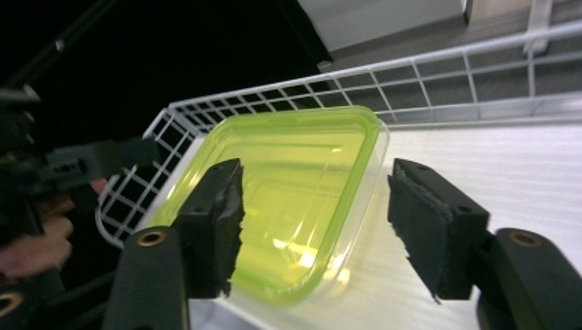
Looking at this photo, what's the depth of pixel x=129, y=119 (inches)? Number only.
46.5
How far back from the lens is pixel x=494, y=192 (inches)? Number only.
6.1
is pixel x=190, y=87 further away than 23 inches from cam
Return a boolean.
true
